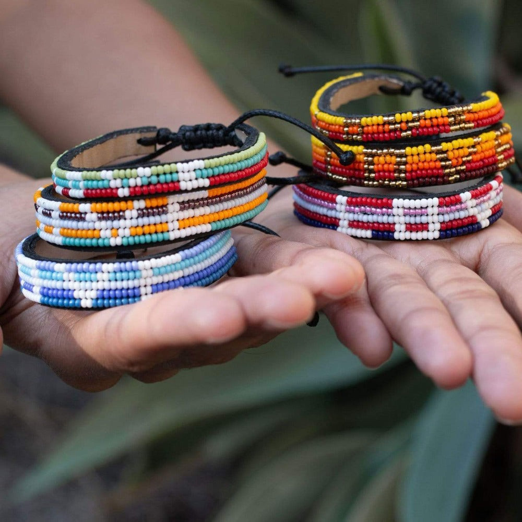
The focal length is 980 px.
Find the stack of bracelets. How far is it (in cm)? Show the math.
Location: (142, 215)
Edge pixels: (19, 272), (265, 157)
Apparent span = √((265 − 19)² + (272 − 157)²) = 272 px
Physical span ≈ 7.7 cm
Distance = focal length × physical span / apparent span = 980 × 7.7 / 272 = 27.7 cm
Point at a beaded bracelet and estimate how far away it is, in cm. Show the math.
Location: (145, 216)
Edge pixels: (37, 227), (266, 203)
Apparent span = √((266 − 37)² + (227 − 203)²) = 230 px
Physical span ≈ 6.5 cm
Distance = focal length × physical span / apparent span = 980 × 6.5 / 230 = 27.7 cm
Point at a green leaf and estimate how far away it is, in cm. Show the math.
Location: (195, 401)
Edge pixels: (15, 489), (399, 354)
Apparent span = √((399 − 15)² + (489 − 354)²) = 407 px
Physical span ≈ 16.0 cm
Distance = focal length × physical span / apparent span = 980 × 16.0 / 407 = 38.5 cm
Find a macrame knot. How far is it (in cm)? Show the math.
Location: (195, 137)
Edge pixels: (138, 140), (237, 135)
Apparent span = √((237 − 138)² + (140 − 135)²) = 99 px
Physical span ≈ 3.1 cm
Distance = focal length × physical span / apparent span = 980 × 3.1 / 99 = 30.7 cm
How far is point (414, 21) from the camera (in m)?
0.42
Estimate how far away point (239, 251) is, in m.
0.30
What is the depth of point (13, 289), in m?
0.29
